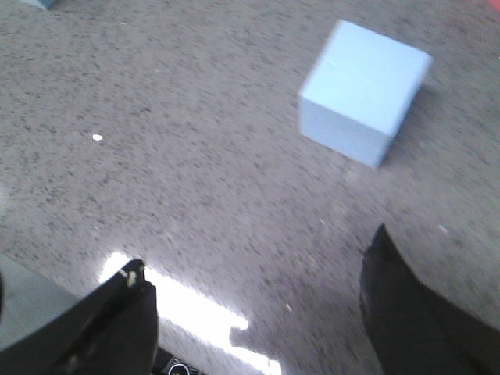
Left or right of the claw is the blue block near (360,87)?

Right for the blue block near (360,87).

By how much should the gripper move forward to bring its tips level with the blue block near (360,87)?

About 150 millimeters.

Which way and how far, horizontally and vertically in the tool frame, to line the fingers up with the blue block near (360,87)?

The gripper should go 67 millimeters right and 39 millimeters up.

